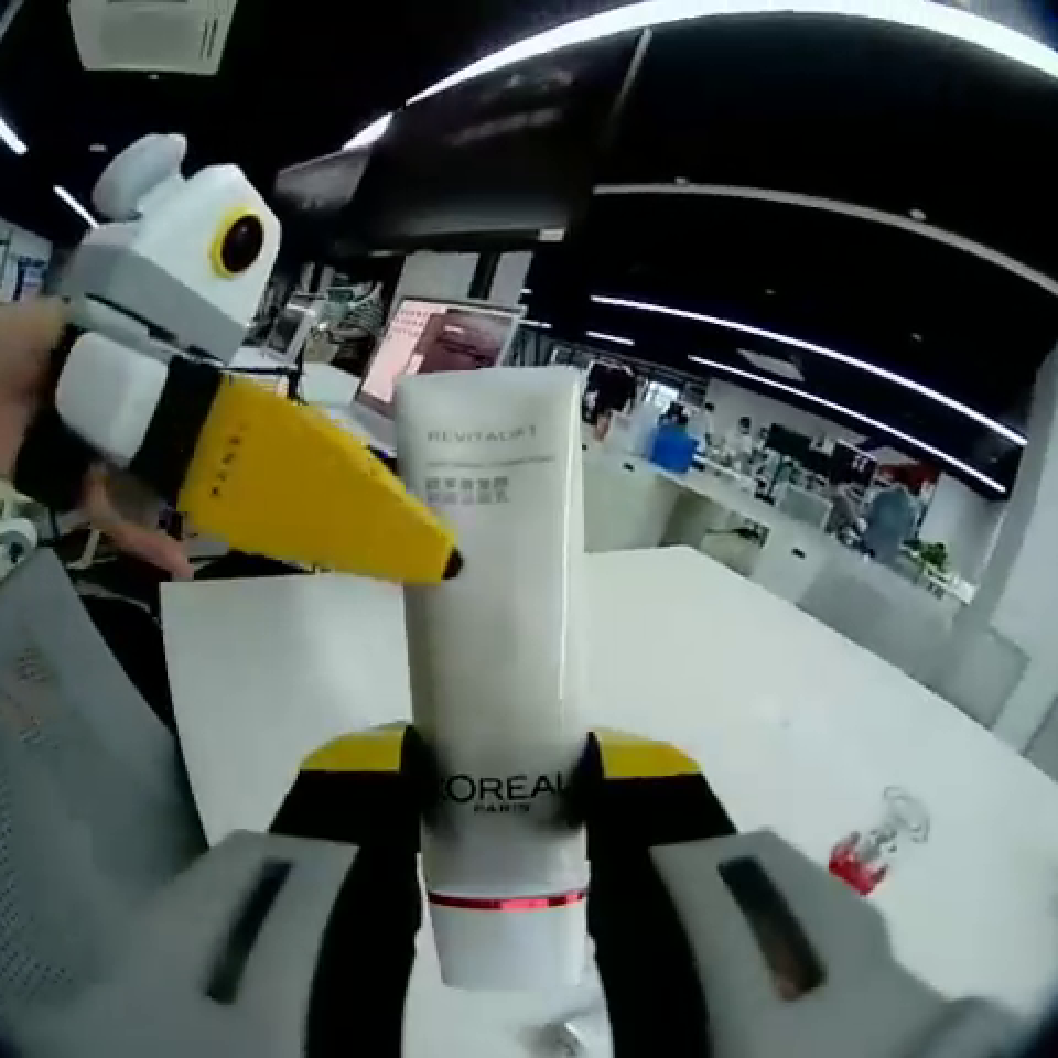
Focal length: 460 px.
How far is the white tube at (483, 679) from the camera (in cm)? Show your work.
Actual span ≈ 3.9 cm
Edges: (410, 682), (580, 676)
Span in the image = √((580 − 410)² + (682 − 676)²) = 170 px
Depth = focal length × actual span / span in the image = 460 × 3.9 / 170 = 10.6 cm
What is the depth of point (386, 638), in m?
0.466
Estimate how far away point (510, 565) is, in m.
0.101
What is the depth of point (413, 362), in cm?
70.1
